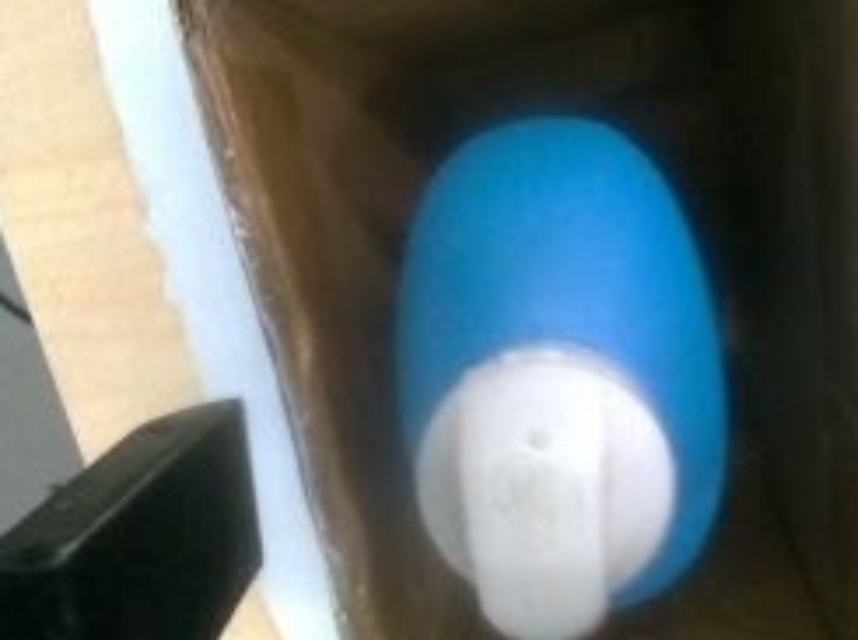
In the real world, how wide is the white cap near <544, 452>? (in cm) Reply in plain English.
For the white cap near <544, 452>, the width is 3.2 centimeters.

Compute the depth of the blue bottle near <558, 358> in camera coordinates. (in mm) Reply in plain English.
The blue bottle near <558, 358> has a depth from the camera of 94 millimeters.

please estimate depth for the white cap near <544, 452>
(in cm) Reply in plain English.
Along the camera's viewing axis, the white cap near <544, 452> is 8.7 centimeters out.

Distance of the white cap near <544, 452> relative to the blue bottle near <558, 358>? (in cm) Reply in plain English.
distance from the blue bottle near <558, 358> to the white cap near <544, 452> is roughly 1.3 centimeters

